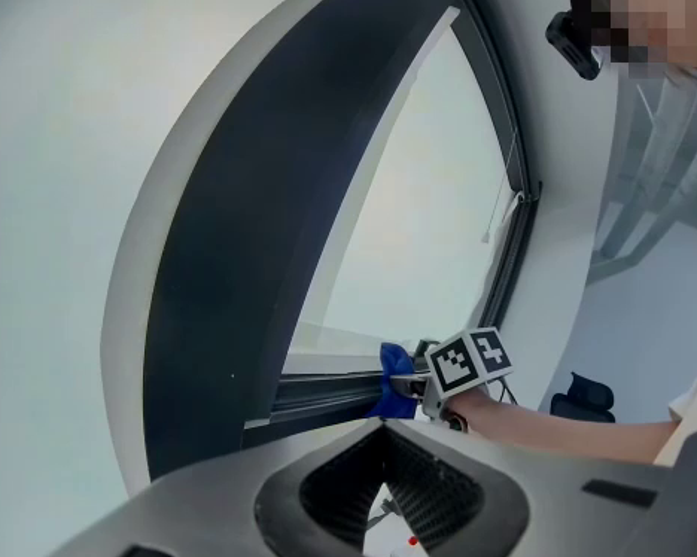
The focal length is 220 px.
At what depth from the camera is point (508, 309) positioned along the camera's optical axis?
731 millimetres

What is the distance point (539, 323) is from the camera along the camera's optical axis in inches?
24.86

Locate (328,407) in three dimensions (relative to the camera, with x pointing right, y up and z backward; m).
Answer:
(-0.029, -0.158, -0.252)

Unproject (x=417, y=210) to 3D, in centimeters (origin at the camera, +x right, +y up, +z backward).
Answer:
(12.7, 13.0, -40.6)

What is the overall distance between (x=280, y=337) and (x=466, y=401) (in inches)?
8.78

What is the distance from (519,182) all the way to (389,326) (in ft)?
2.473

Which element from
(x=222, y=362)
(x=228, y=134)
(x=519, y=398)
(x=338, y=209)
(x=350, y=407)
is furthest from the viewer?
(x=519, y=398)

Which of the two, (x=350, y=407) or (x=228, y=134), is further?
(x=350, y=407)

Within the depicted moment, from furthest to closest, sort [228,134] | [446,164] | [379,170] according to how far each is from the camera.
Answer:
[446,164], [379,170], [228,134]

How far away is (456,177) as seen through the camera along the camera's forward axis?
465 mm

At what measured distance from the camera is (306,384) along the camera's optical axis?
250mm

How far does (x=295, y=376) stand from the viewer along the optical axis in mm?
250

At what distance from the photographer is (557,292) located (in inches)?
24.23

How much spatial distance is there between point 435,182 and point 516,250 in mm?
565

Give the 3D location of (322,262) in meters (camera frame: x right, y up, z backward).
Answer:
(-0.035, 0.021, -0.304)

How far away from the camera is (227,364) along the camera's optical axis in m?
0.138

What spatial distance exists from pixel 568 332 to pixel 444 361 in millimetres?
722

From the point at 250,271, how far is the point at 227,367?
6.6cm

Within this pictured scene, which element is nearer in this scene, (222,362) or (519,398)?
(222,362)

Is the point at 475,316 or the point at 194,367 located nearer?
the point at 194,367

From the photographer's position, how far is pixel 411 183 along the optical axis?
1.244 ft

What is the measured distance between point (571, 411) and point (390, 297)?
1.245 meters

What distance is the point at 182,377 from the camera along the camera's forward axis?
0.388 feet
